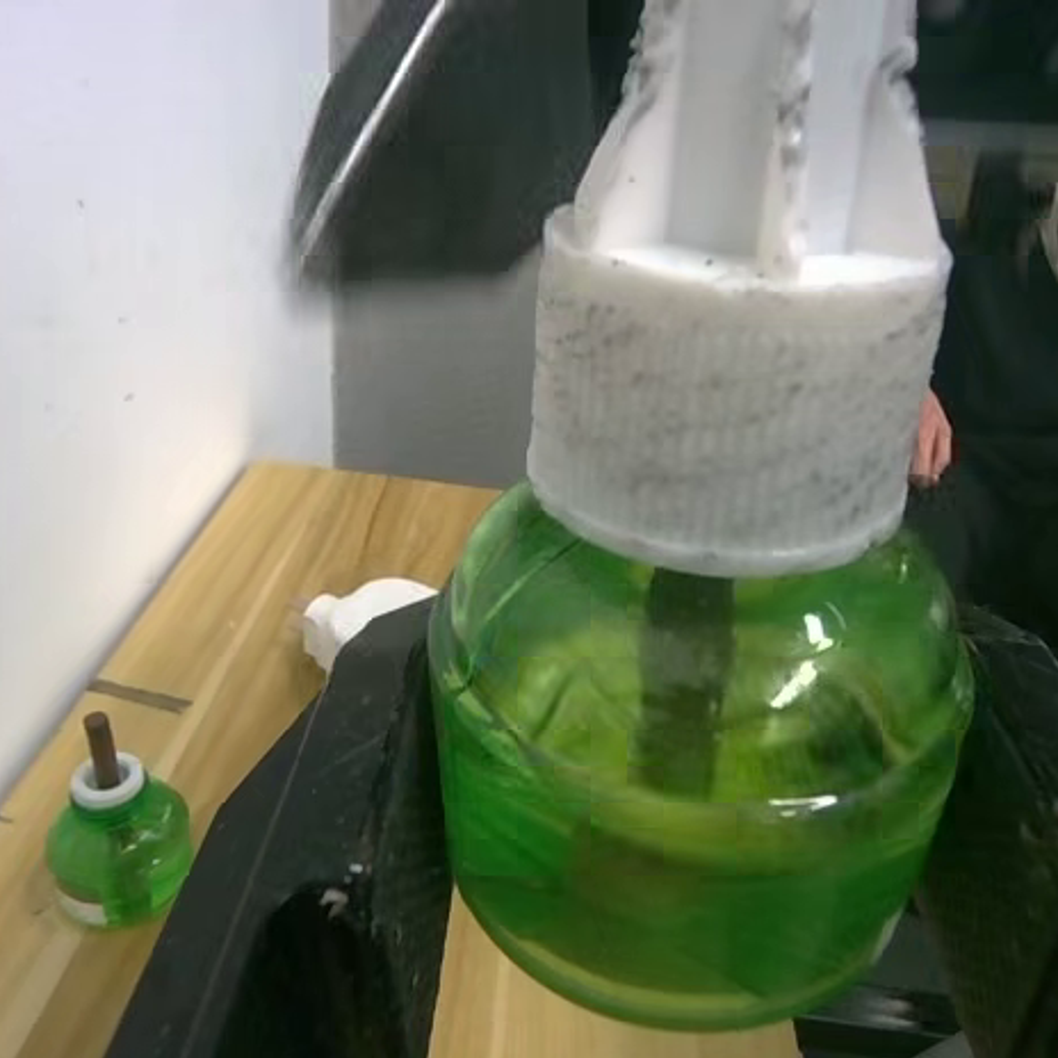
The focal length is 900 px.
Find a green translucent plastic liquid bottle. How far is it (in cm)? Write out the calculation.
Location: (796, 746)
Opposite edges: (440, 737), (943, 801)
Apparent size = sqrt((943 - 440)^2 + (801 - 737)^2) = 507 px
True size: about 3.8 cm
Distance = focal length * true size / apparent size = 900 * 3.8 / 507 = 6.7 cm
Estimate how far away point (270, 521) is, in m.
0.525
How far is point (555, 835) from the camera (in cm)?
6.6
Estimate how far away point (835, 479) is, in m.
0.057
